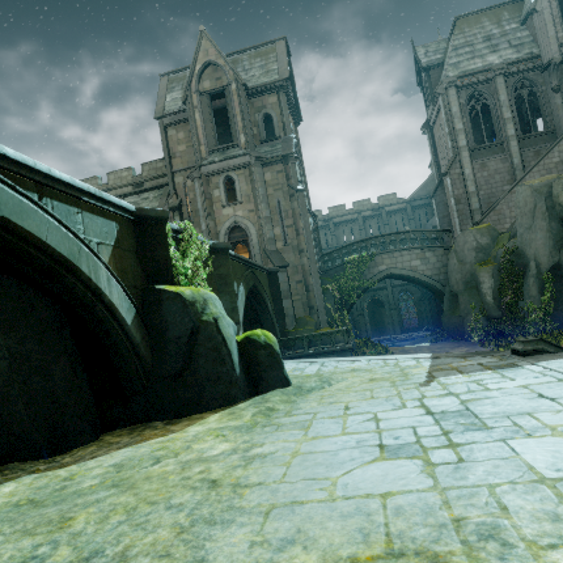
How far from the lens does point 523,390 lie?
650cm

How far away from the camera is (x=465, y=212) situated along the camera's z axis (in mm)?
31159

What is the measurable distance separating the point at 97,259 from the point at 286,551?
22.2 ft

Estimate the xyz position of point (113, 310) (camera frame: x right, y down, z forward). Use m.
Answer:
(-3.38, 0.60, 8.34)

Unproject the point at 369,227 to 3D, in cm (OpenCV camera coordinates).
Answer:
(1125, -684, 5409)

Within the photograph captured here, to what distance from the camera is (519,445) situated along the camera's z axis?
14.0 ft

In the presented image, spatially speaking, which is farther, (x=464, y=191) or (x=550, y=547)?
(x=464, y=191)

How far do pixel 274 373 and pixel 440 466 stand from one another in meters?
5.98

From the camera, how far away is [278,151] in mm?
27853

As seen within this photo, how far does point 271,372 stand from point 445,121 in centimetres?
2917

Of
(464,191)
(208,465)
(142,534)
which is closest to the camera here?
(142,534)

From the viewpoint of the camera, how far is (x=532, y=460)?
12.8 ft

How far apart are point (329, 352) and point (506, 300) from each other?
410 inches

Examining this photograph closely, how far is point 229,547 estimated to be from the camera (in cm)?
317

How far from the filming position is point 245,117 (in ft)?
91.0

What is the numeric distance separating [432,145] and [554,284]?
828 inches

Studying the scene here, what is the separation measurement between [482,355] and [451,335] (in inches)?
749

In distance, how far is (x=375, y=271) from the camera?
95.9 feet

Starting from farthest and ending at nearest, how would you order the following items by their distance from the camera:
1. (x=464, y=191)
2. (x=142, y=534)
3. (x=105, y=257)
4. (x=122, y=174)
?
(x=122, y=174), (x=464, y=191), (x=105, y=257), (x=142, y=534)

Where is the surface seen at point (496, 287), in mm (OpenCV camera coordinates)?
(12039, 376, 23639)

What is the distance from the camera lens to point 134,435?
7.88 meters

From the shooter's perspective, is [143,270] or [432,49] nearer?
[143,270]

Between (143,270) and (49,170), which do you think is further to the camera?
(143,270)
